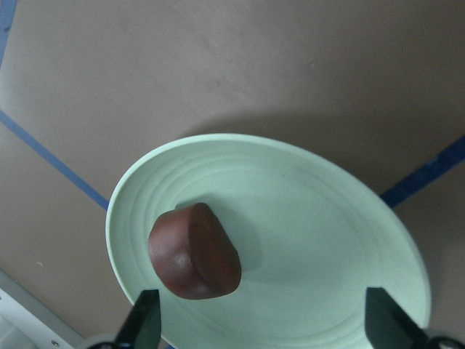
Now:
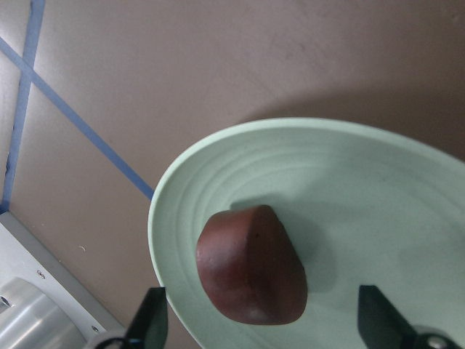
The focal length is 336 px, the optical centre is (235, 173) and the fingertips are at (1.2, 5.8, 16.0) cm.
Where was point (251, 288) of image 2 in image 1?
[195, 269]
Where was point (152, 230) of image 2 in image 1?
[109, 234]
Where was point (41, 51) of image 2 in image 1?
[1, 87]
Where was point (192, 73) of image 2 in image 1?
[136, 102]
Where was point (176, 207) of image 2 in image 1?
[130, 212]
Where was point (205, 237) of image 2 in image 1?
[155, 231]
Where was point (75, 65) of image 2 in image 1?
[34, 98]
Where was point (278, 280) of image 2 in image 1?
[216, 259]
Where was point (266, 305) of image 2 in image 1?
[208, 279]
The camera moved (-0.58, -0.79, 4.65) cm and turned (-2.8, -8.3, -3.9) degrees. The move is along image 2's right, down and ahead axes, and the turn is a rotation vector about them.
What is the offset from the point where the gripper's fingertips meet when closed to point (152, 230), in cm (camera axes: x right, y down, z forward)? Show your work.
Same point in image 1: (109, 234)
Lens distortion: small
With the camera's turn undone = (109, 234) rotated by (2.8, 8.3, 3.9) degrees = (160, 208)
Parallax in y = 208 − 230 = -22 px
Pixels from centre = 208 − 173 = 35 px
Depth = (focal length × move down − pixels from centre × move ahead) ÷ parallax = (336 × (-0.79) − 35 × 4.65) ÷ (-22) = (-265.44 − 162.75) ÷ (-22) = -428.19 ÷ (-22) = 19.5 cm
Right of the camera = (x − centre x) × depth ÷ focal length = (152 − 235) × 19.5 ÷ 336 = -4.8 cm
Down from the camera = (y − centre y) × depth ÷ focal length = (230 − 173) × 19.5 ÷ 336 = 3.3 cm
Offset = (right, down, depth) − fingertips = (-4.8, 3.3, 19.5) − (1.2, 5.8, 16.0) = (-6.0, -2.5, 3.5) cm
Would closing now pinch that exact spot? no
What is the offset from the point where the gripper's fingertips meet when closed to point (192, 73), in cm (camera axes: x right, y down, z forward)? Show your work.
Same point in image 1: (136, 102)
Lens distortion: small
With the camera's turn undone = (136, 102) rotated by (2.8, 8.3, 3.9) degrees = (192, 82)
Parallax in y = 82 − 73 = 9 px, too small to triangulate
Estimated depth ≈ 15.9 cm
Right of the camera = (x − centre x) × depth ÷ focal length = (192 − 235) × 15.9 ÷ 336 = -2.0 cm
Down from the camera = (y − centre y) × depth ÷ focal length = (73 − 173) × 15.9 ÷ 336 = -4.7 cm
Offset = (right, down, depth) − fingertips = (-2.0, -4.7, 15.9) − (1.2, 5.8, 16.0) = (-3.2, -10.5, -0.1) cm
Would closing now pinch that exact spot? no
